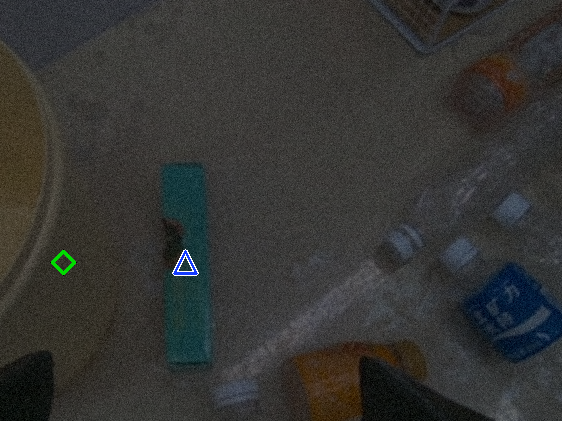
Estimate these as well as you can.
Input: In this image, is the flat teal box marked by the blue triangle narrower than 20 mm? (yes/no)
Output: no
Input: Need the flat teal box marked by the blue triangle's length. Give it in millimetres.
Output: 188
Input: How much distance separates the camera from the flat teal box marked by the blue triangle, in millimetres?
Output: 462
